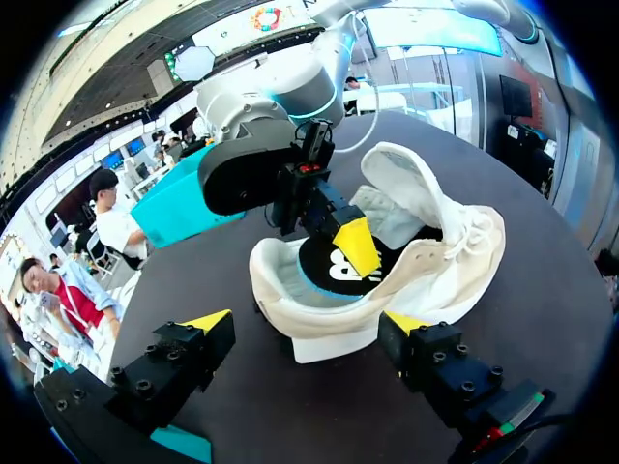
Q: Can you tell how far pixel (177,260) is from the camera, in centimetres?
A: 39.3 cm
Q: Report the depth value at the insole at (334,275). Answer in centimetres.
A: 13.9 cm
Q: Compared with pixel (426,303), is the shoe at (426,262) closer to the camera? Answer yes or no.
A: yes
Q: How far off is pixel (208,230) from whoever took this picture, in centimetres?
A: 43.7 cm
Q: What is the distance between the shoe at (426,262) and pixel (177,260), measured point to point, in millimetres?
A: 462 mm
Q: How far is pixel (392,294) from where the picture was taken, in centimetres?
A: 12.0 cm
